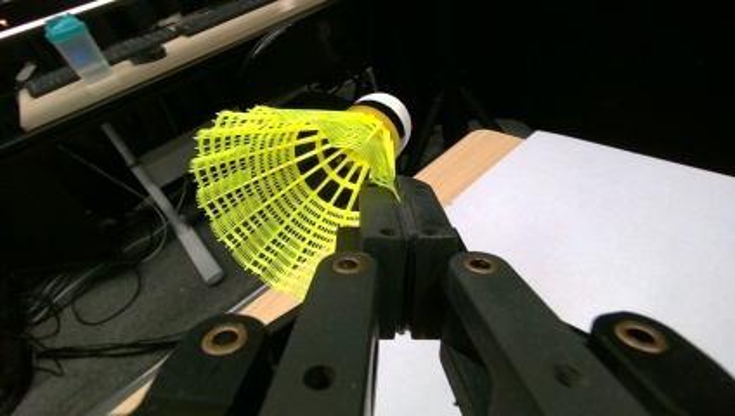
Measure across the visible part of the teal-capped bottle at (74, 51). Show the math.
Real span ≈ 9.2 cm
Edges: (64, 60), (92, 37)
Span in pixels = √((92 − 64)² + (60 − 37)²) = 36 px
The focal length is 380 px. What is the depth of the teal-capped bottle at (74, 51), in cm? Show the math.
Depth = focal length × real span / span in pixels = 380 × 9.2 / 36 = 97.1 cm
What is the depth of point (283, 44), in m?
0.873
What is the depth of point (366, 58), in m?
1.154
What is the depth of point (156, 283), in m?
1.469
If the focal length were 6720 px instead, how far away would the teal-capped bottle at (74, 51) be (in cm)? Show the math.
Depth = focal length × real span / span in pixels = 6720 × 9.2 / 36 = 1717.3 cm
